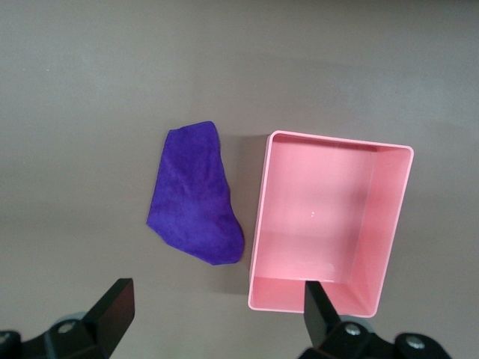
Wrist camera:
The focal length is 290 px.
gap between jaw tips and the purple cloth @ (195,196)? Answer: About 16 inches from the purple cloth.
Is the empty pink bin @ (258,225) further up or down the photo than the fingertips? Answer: The empty pink bin @ (258,225) is further up in the photo.
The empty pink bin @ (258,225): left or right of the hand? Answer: I'm going with right.
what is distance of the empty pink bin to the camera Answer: Close to 20 inches.
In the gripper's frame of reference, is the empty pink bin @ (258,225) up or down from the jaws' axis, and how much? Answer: The gripper should go 2 inches down.
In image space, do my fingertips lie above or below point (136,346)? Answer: In the photo, the fingertips are above point (136,346).
